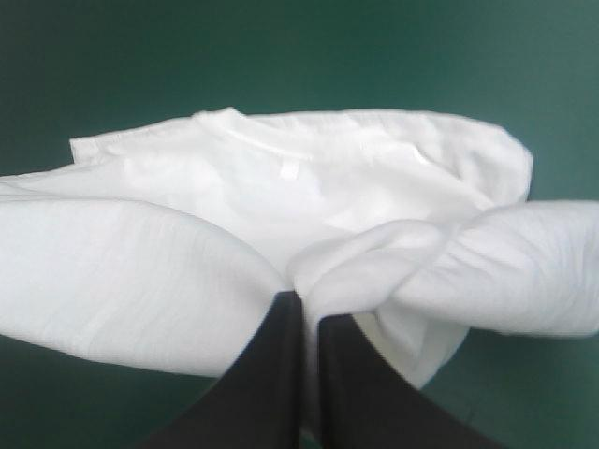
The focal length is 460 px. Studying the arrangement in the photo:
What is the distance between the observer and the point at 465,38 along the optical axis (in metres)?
0.34

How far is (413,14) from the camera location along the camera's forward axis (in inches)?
14.29

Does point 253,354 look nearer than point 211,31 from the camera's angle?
Yes

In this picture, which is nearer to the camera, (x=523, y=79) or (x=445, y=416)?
(x=445, y=416)

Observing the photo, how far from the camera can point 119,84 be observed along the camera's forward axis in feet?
1.62

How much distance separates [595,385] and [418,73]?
23.1 centimetres

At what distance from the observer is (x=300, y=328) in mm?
103

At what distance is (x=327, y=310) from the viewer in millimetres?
104

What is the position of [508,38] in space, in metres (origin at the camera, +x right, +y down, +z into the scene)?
(0.147, -0.115, 0.327)

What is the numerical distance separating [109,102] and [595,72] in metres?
0.44

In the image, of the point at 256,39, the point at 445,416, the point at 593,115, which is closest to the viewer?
the point at 445,416

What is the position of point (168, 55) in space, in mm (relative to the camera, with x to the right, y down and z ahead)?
(-133, -150, 473)

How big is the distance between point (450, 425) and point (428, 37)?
33.7 centimetres

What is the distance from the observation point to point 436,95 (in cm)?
34.0

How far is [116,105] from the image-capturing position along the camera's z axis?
487mm

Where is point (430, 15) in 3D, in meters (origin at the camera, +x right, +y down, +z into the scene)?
(0.101, -0.144, 0.357)

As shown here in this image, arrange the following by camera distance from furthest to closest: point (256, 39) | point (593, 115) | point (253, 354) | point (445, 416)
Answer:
1. point (256, 39)
2. point (593, 115)
3. point (253, 354)
4. point (445, 416)

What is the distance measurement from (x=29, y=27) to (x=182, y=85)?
0.29 metres

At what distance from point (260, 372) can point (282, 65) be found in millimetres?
360

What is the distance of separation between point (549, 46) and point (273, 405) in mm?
327

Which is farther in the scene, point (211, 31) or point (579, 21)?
point (211, 31)

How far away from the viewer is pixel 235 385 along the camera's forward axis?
0.08 meters

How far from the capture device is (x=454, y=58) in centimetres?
34.1
